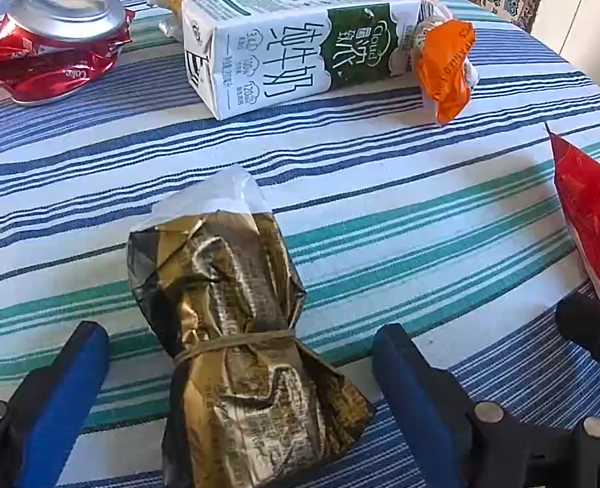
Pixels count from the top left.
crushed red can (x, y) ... [52, 45]
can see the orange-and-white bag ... yes
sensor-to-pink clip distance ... pink clip not visible
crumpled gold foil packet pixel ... [239, 342]
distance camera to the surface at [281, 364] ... 9 centimeters
